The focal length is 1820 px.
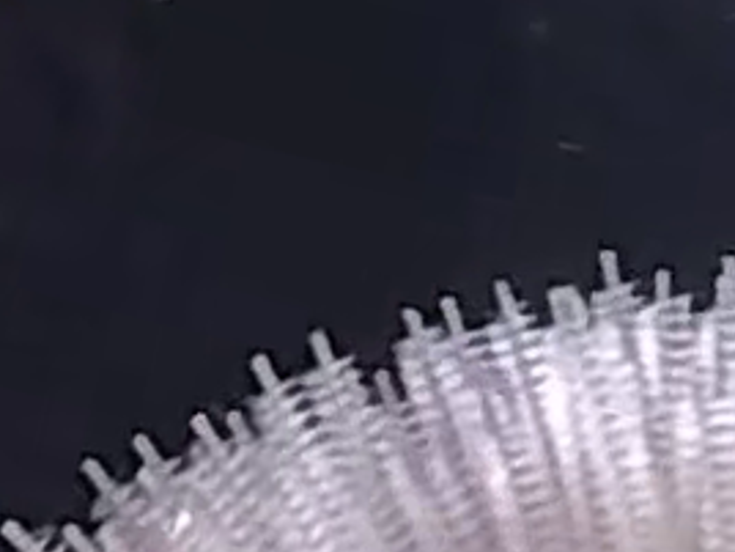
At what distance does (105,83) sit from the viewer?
63.1cm

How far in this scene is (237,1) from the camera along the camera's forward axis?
0.642 metres

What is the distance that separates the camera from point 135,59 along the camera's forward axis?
635 mm

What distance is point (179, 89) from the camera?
628mm
